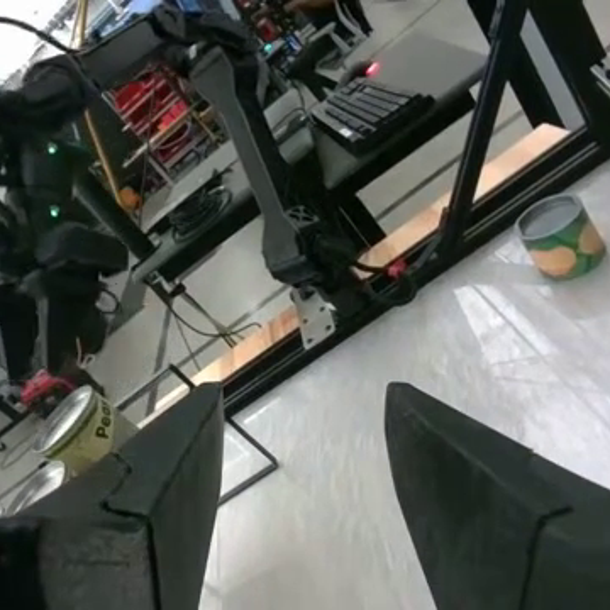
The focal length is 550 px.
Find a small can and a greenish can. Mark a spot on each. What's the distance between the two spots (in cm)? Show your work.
Small can: pixel (87, 431), depth ≈ 41.1 cm
Greenish can: pixel (558, 231), depth ≈ 50.7 cm
Offset across the image ≈ 43.9 cm
Depth offset = 50.7 − 41.1 = 9.6 cm
Distance = √(offset across the image² + depth offset²) = √(43.9² + 9.6²) = 44.9 cm
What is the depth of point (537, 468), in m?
0.070
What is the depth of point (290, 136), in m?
1.139
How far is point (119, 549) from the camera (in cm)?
4.8
